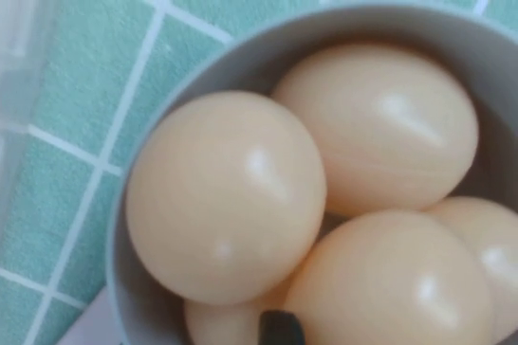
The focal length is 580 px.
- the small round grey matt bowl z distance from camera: 151 mm
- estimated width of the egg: 41 mm
